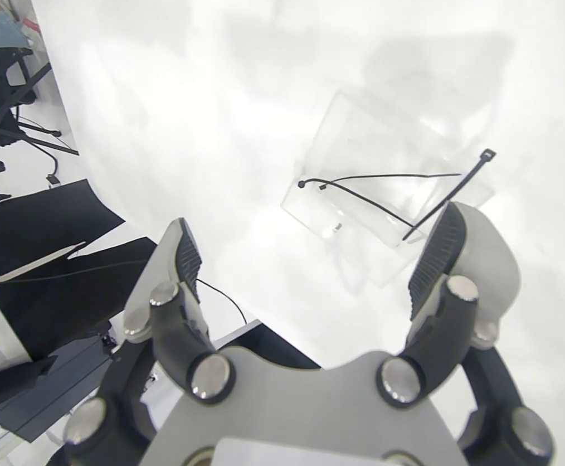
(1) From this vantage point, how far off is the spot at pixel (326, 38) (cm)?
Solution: About 14.5 centimeters.
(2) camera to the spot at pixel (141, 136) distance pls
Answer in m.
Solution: About 0.317 meters.
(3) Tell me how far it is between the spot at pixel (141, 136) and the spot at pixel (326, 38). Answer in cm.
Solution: About 26.7 centimeters.
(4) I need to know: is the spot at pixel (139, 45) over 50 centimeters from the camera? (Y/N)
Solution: N.
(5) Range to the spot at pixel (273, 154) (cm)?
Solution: About 21.4 centimeters.
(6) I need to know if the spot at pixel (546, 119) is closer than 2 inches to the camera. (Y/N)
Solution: N.
